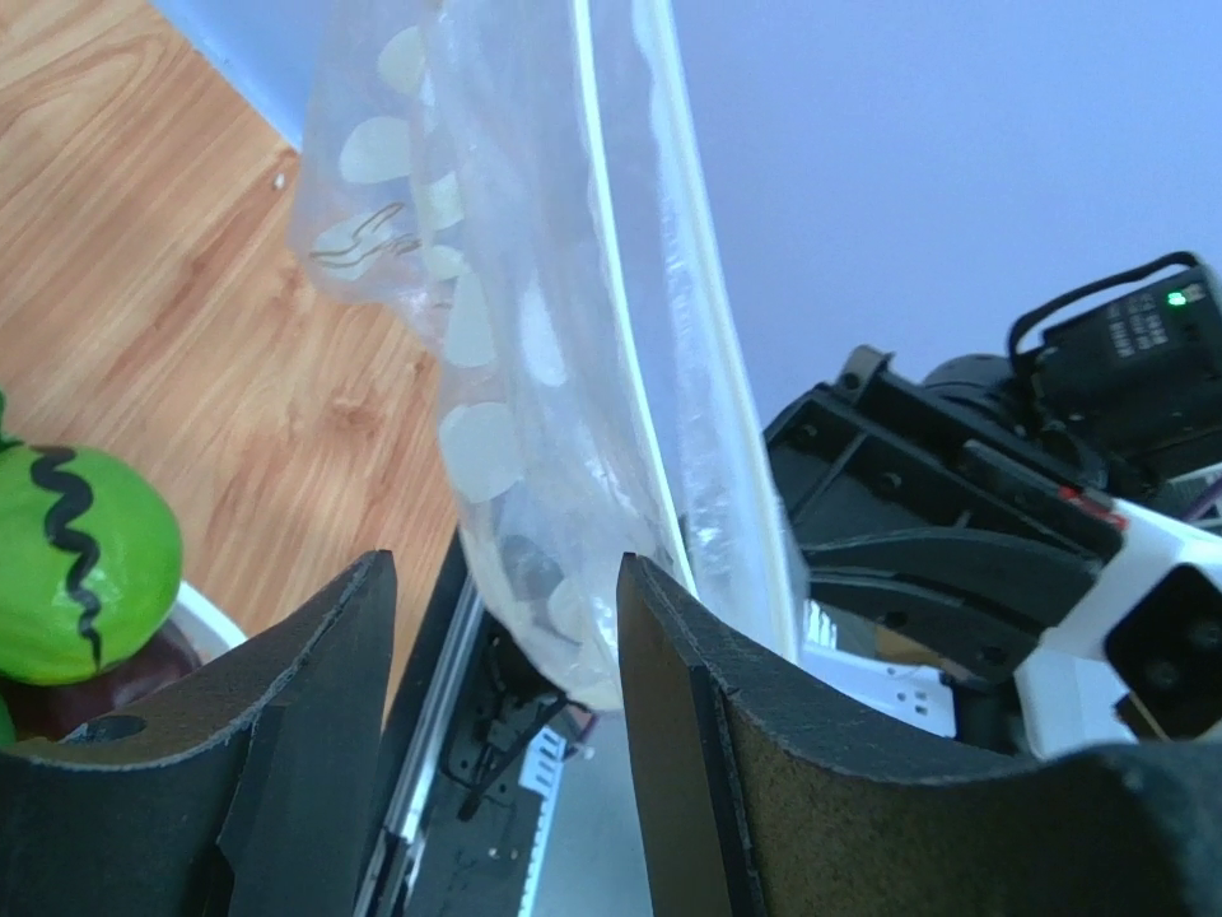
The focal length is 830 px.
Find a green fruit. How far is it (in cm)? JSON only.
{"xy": [47, 562], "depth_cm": 26.4}
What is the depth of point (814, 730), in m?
0.074
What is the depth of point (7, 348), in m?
0.427
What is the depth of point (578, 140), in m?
0.151
